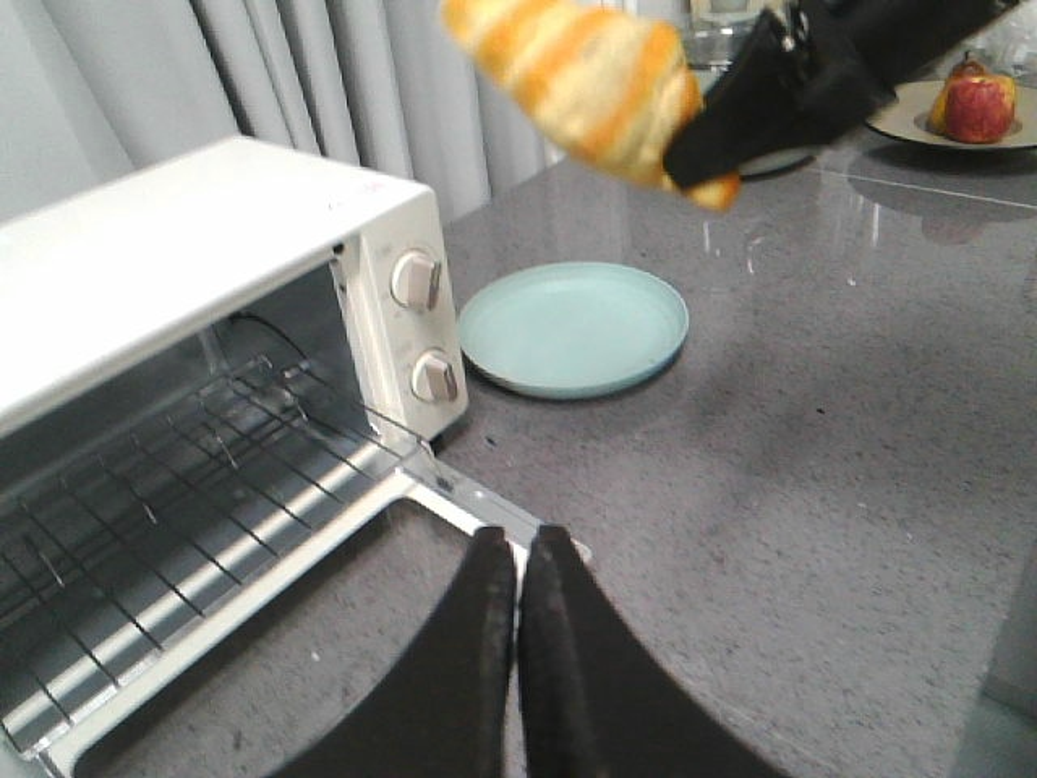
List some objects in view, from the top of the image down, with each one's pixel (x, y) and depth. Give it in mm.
white curtain: [93, 91], 613 mm
light blue plate: [558, 329], 706 mm
white toaster oven: [222, 362], 615 mm

